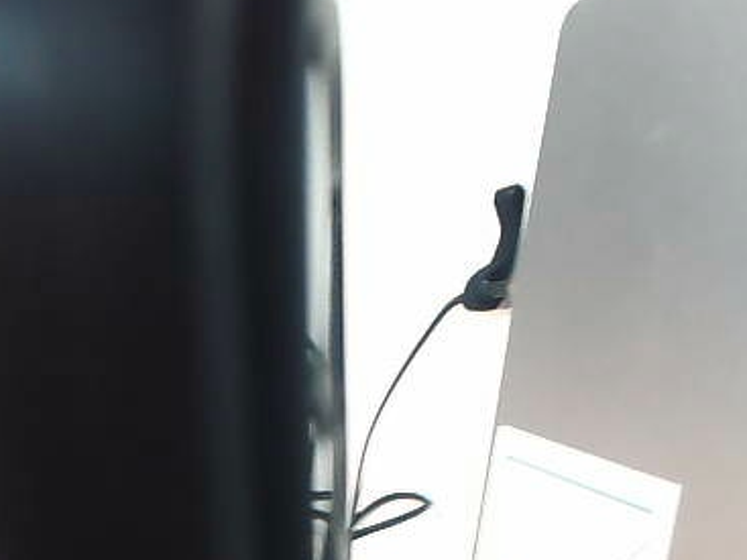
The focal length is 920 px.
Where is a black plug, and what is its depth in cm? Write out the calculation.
Pixel: (485, 290)
Endpoints: (480, 311), (521, 185)
Span in the image = sqrt((521 - 480)^2 + (311 - 185)^2) = 133 px
Actual span ≈ 4.8 cm
Depth = focal length * actual span / span in the image = 920 * 4.8 / 133 = 33.2 cm
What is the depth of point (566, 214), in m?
0.272
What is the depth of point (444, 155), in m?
0.421
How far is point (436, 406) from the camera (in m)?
0.398
